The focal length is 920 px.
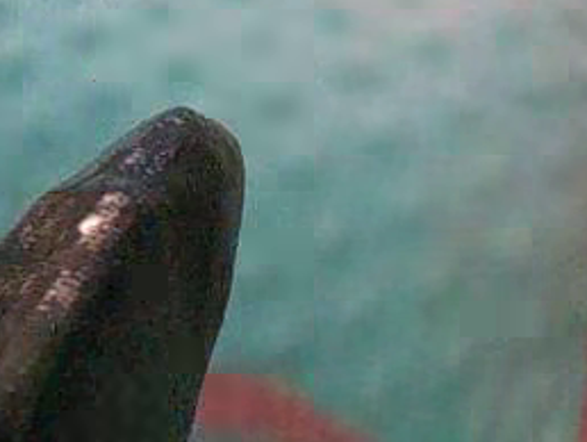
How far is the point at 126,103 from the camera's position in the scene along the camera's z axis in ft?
0.805

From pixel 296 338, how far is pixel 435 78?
2.86 inches

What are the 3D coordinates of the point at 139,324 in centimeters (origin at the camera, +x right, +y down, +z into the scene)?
(-1.2, 0.8, 7.8)

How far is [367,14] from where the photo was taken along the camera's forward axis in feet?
0.792

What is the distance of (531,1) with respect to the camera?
241mm

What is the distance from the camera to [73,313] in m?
0.069

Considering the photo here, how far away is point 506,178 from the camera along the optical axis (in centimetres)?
22.3

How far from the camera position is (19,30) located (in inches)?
10.24

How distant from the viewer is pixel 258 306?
0.236m

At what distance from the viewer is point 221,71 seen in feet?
0.790

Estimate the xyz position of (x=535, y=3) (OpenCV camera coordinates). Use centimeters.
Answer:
(6.5, -5.8, 24.1)

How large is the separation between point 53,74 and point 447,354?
12.5 cm

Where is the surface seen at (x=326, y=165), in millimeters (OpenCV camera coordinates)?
(8, -13, 228)

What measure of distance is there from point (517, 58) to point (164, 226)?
0.563 ft

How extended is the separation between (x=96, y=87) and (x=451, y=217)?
98mm

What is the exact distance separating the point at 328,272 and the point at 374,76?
0.050 meters

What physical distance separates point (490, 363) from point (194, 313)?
5.75 inches

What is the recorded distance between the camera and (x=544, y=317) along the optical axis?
8.80 inches
